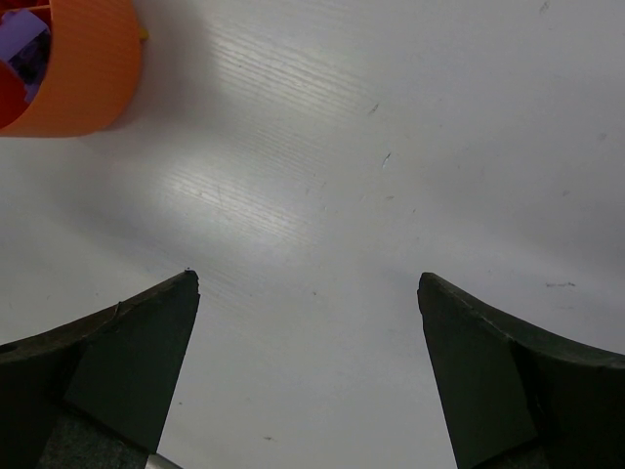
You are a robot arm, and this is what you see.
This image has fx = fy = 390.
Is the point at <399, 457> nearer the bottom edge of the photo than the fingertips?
yes
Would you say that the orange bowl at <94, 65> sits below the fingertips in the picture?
no
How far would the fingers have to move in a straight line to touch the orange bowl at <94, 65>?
roughly 22.7 cm
